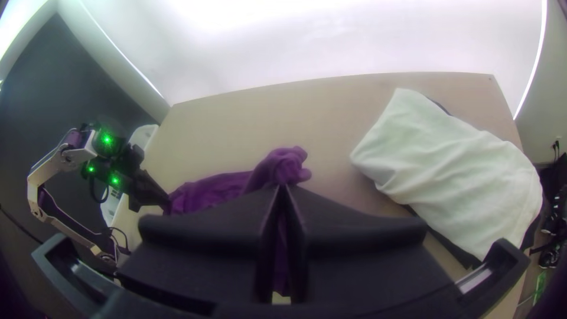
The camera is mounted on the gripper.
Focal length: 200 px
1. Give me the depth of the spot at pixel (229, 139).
52.9 centimetres.
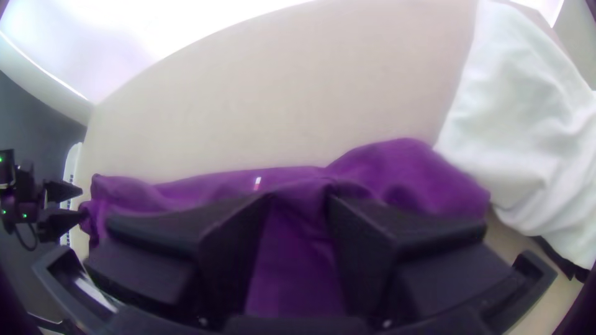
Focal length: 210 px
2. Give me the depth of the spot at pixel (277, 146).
18.8 centimetres.
